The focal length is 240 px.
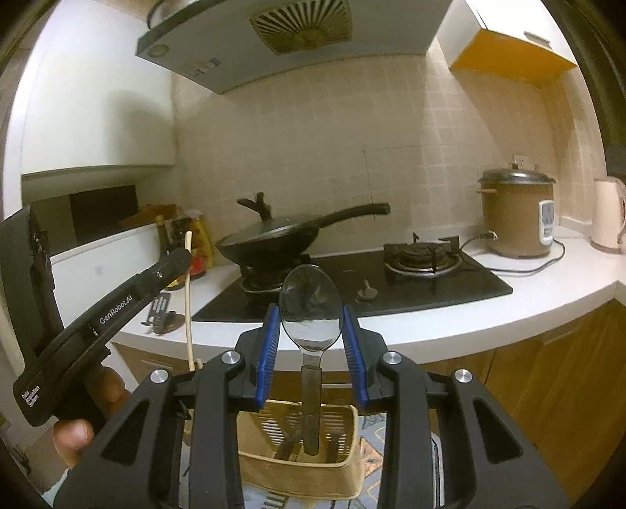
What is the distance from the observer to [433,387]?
6.5cm

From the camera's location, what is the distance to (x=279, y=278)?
0.638m

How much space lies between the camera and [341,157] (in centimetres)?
82.2

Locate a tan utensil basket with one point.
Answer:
(296, 443)

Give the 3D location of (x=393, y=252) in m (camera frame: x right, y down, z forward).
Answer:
(0.219, -0.005, 0.618)

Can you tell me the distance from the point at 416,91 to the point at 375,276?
71.7 centimetres

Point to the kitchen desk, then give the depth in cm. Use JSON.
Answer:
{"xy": [430, 329], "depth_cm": 34.0}

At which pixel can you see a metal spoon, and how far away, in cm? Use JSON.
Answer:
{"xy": [311, 309], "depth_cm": 12.3}

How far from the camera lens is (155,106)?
74.3 centimetres

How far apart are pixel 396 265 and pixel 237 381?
0.581 m

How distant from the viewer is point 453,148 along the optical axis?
0.726m

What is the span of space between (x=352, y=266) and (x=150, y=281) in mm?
608

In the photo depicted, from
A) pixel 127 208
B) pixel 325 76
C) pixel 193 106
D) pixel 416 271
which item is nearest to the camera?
pixel 416 271

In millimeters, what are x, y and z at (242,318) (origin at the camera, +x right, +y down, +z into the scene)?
(-148, 138, 490)

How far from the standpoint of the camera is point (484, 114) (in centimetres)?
64.8

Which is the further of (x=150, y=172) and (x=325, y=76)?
(x=150, y=172)

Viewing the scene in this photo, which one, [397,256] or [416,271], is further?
[397,256]

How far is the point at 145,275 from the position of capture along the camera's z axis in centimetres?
11.8

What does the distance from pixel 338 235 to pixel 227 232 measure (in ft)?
1.538

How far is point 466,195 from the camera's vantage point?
30.07 inches
